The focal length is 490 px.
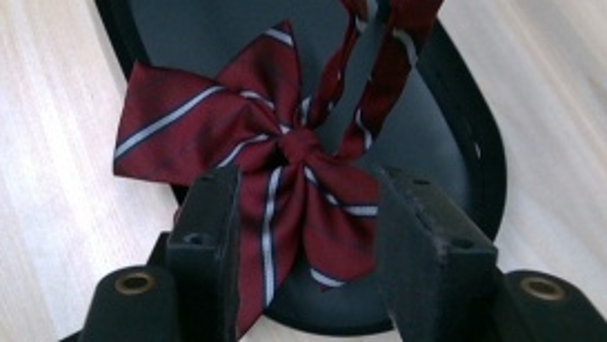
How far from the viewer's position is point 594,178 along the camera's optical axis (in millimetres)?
265

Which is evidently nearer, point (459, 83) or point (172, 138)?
point (172, 138)

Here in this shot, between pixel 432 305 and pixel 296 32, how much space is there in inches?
9.00

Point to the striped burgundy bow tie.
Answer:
(270, 169)

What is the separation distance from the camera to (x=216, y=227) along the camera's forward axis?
0.077 metres

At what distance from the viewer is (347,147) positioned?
0.717 ft

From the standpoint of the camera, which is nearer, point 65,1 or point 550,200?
point 550,200

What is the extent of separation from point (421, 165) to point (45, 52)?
0.229m

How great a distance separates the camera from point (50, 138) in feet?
0.875

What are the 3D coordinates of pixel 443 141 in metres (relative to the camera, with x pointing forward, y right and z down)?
(0.267, 0.074, -0.016)

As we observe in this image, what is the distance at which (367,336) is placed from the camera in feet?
0.810

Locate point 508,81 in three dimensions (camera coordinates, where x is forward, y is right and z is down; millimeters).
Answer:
(277, 112, -50)

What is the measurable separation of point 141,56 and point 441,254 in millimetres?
248

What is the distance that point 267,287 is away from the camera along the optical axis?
0.218m

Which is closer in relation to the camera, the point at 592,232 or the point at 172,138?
the point at 172,138

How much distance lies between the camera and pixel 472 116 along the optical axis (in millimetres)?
262

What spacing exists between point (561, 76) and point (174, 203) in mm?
224

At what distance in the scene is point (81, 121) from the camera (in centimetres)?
26.9
